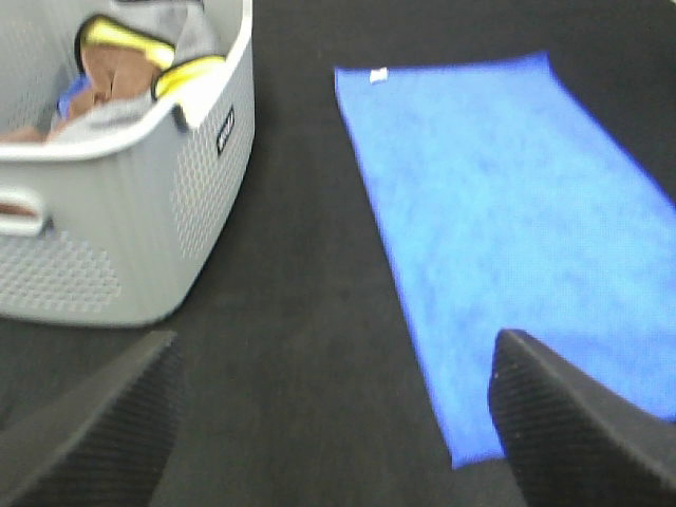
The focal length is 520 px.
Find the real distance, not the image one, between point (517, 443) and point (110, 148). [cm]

29 centimeters

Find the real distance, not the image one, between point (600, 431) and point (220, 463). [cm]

34 centimeters

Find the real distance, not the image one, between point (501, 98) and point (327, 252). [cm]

39 centimeters

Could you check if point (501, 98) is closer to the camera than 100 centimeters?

yes

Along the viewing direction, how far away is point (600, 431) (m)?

0.08 meters

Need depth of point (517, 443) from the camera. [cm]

11 centimeters

